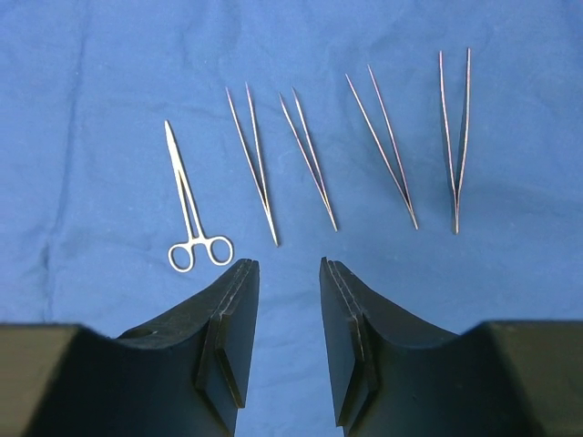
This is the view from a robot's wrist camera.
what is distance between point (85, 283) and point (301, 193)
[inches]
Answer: Estimated: 8.4 in.
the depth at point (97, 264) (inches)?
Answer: Its depth is about 12.5 in.
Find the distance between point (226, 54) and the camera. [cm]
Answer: I'd estimate 27.0 cm.
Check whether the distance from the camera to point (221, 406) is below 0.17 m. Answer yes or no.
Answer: Yes.
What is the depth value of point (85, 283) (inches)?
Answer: The camera is 12.7 in from point (85, 283).
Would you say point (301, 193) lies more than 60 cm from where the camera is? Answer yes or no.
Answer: No.
